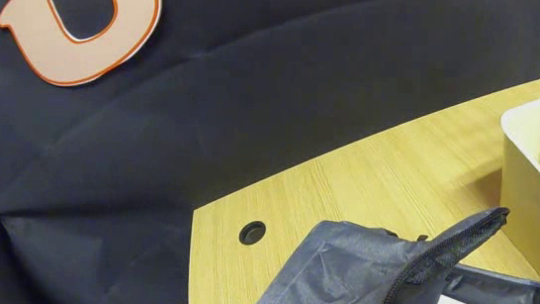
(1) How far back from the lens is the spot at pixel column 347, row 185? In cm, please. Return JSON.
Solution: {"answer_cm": 61.8}
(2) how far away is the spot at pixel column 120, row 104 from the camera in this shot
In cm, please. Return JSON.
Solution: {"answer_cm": 54.8}
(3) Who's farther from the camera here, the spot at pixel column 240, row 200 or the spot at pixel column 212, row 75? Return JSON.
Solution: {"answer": "spot at pixel column 240, row 200"}
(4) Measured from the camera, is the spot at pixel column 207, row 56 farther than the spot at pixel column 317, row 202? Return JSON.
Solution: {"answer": false}
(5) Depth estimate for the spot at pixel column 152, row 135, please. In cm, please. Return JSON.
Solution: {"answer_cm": 60.9}
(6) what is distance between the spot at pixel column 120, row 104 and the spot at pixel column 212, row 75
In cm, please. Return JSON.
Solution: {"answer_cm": 18.5}
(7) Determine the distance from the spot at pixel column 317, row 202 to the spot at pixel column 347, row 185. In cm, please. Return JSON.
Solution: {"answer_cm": 7.2}
